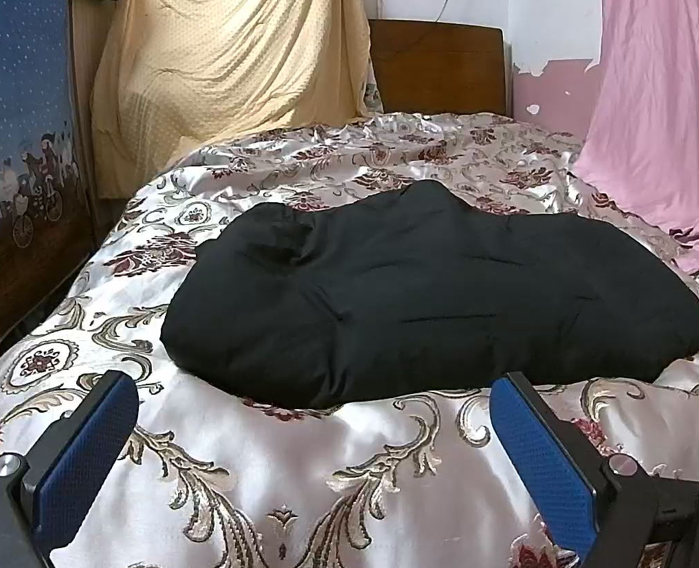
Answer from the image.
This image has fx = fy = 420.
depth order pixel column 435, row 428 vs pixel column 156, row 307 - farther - Pixel column 156, row 307.
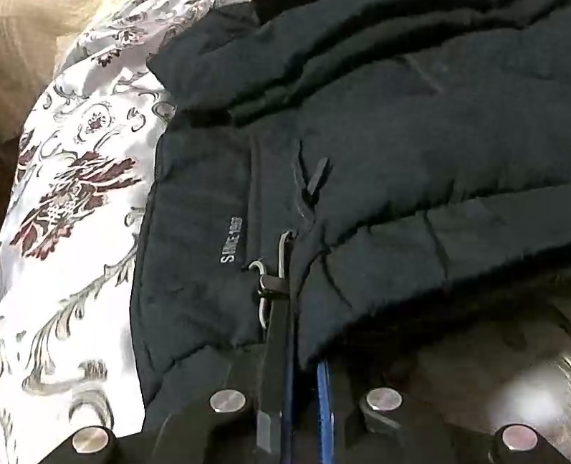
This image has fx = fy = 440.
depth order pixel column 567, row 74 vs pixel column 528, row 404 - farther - Pixel column 567, row 74.
